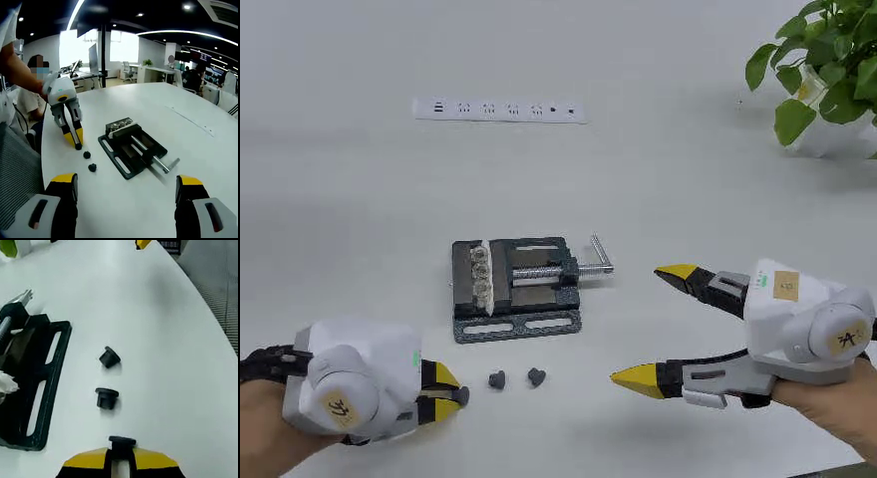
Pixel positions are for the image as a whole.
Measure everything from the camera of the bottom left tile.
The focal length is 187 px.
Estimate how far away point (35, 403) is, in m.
0.152
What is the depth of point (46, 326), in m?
0.204
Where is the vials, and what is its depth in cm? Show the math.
Position in the image: (107, 399)
Endpoints: (103, 409), (107, 388)
Span in the image = √((107 - 103)² + (409 - 388)²) = 21 px
True span ≈ 1.7 cm
Depth = focal length × true span / span in the image = 187 × 1.7 / 21 = 15.1 cm
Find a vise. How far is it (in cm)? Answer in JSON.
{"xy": [29, 354], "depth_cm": 17.0}
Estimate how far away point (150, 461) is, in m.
0.093
